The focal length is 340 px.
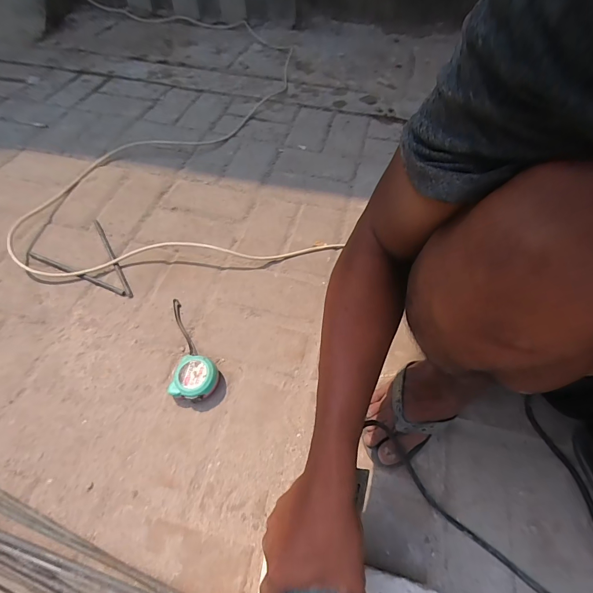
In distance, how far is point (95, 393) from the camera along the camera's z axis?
1.742ft

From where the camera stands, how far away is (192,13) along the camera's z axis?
5.480 ft

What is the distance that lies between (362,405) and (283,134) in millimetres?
857

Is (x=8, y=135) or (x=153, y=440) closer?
(x=153, y=440)

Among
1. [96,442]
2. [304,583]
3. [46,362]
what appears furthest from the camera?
[46,362]

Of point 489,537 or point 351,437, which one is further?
point 489,537

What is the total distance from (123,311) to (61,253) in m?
0.223

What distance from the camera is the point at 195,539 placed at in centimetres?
42.8

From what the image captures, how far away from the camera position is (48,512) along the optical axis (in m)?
0.441

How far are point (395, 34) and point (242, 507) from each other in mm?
1714

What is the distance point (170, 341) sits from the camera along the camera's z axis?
0.581 metres

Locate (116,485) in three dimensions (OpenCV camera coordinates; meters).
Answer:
(-0.247, 0.260, 0.463)

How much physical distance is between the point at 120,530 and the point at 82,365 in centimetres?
25.5

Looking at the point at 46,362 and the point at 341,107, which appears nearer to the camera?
the point at 46,362

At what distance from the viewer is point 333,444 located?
0.293 meters

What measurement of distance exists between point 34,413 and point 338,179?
760mm

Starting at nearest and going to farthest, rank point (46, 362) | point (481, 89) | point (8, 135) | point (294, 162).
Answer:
1. point (481, 89)
2. point (46, 362)
3. point (294, 162)
4. point (8, 135)

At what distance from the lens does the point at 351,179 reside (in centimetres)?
84.6

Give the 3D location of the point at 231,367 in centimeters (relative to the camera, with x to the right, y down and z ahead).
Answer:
(-10.8, 11.7, 55.5)

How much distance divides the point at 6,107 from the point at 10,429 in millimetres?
1145

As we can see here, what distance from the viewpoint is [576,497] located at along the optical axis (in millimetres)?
468

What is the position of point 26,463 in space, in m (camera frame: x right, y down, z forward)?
(-0.382, 0.236, 0.476)

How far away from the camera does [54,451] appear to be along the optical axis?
486 mm
